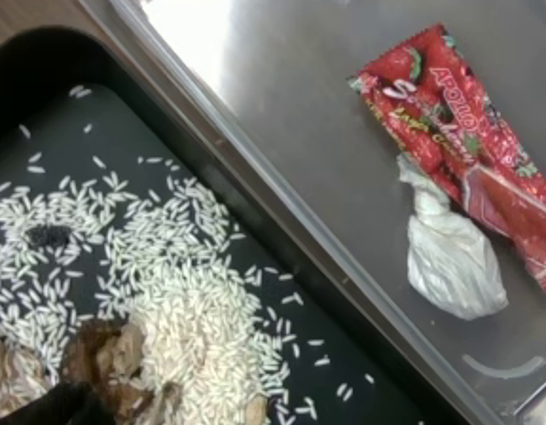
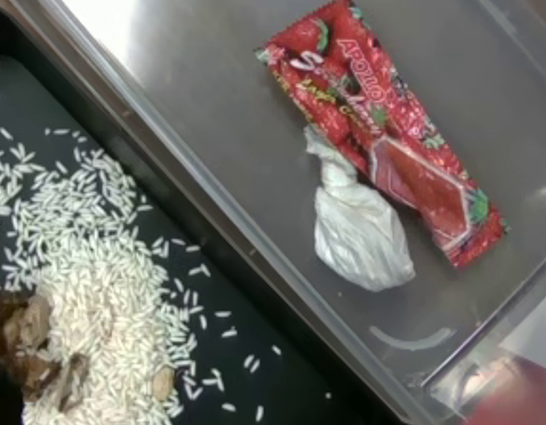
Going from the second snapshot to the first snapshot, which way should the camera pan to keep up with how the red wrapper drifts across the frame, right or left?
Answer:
Right.
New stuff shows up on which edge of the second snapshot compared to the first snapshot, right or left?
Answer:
Right.
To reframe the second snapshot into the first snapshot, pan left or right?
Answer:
Left.
